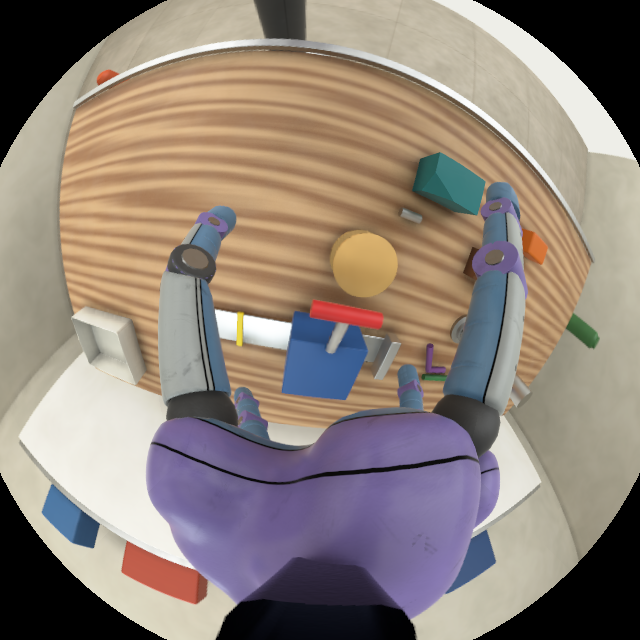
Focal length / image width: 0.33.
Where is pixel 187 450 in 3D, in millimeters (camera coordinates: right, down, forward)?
(-29, 28, 34)

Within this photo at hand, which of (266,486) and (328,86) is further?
(328,86)

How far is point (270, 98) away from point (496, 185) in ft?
1.05

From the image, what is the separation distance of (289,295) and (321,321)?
0.225 feet

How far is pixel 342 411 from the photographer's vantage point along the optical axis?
0.51 meters

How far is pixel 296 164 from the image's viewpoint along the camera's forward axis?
24.6cm

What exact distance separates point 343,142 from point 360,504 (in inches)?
13.78

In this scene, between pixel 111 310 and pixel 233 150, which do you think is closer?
pixel 233 150

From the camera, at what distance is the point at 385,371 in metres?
0.38

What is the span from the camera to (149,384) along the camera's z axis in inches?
17.78

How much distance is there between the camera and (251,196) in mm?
266

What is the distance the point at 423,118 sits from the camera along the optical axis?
0.660 ft

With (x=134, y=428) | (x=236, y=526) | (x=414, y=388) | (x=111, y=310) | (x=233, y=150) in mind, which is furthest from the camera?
(x=134, y=428)

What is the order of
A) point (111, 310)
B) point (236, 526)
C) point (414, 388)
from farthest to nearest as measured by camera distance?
point (111, 310) > point (414, 388) > point (236, 526)

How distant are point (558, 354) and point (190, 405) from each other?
2861mm

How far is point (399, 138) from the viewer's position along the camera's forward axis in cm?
22.4

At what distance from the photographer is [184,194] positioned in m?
0.25

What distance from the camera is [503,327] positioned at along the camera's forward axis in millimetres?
47

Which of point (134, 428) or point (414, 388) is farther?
point (134, 428)

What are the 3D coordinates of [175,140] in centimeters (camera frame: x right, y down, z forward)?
(-23.1, -28.7, 19.8)

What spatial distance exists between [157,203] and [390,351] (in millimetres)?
483

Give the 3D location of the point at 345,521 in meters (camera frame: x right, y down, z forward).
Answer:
(0.003, 0.027, 0.019)

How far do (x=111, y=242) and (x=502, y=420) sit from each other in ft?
6.91
